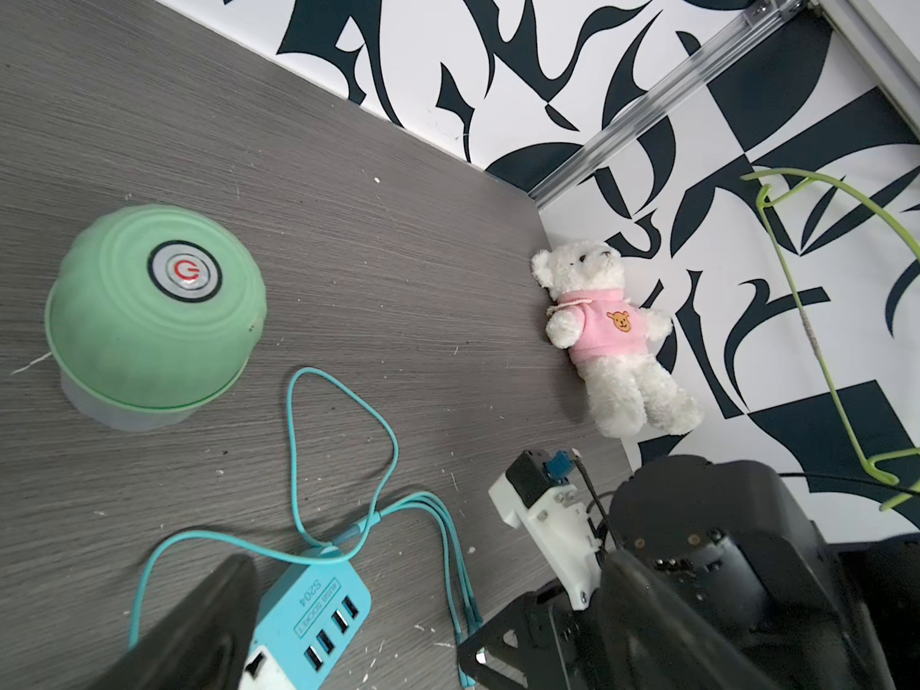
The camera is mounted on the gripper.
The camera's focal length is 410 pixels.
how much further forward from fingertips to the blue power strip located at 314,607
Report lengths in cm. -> 8.9 cm
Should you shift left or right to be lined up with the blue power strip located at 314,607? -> left
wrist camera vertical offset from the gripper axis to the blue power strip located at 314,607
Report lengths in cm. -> 15.1 cm down
